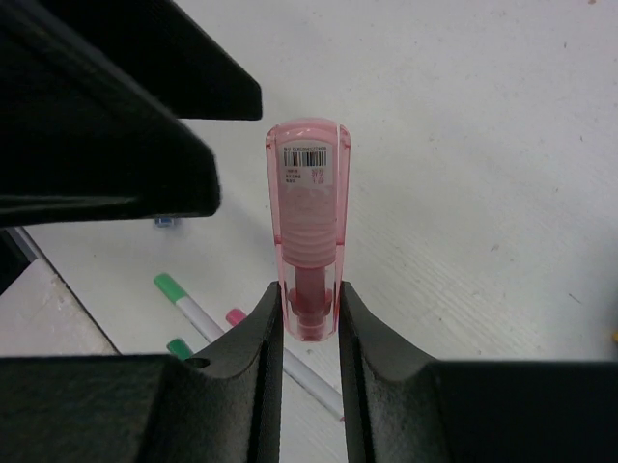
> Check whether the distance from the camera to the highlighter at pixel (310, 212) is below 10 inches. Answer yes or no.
Yes
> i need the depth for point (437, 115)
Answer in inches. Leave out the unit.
12.5
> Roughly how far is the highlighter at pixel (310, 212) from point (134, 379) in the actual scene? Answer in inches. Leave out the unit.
3.6
